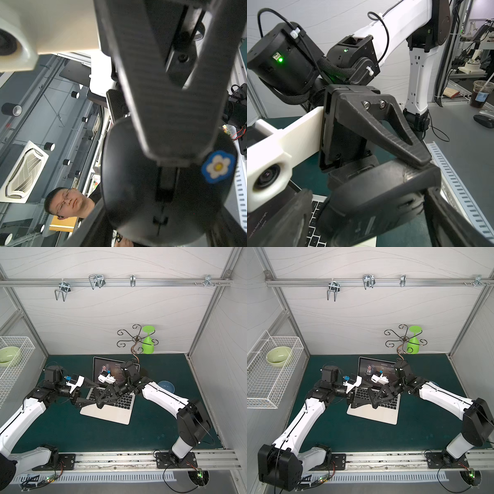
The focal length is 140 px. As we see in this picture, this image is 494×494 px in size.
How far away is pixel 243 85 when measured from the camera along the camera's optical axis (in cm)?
36.3

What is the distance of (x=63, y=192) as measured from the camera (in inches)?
39.53

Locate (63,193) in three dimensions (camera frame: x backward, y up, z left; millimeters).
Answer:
(-998, -408, 356)

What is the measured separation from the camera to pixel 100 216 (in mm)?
86

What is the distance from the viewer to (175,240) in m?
0.07

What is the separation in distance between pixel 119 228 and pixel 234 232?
0.177ft

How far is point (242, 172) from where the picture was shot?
32.2cm

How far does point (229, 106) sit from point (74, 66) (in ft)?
2.64

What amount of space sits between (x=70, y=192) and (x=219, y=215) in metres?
1.07

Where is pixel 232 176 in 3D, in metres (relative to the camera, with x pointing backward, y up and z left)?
(-0.056, -0.023, -0.049)

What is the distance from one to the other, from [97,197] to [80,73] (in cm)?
75.0

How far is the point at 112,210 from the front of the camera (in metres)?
0.07

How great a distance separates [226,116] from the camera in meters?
0.32

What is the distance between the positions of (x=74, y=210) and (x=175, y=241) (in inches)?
41.64

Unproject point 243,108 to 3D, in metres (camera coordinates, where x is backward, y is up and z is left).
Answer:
(-0.315, 0.037, -0.314)

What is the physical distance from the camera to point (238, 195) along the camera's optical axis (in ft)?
1.04

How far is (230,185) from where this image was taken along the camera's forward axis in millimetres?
58
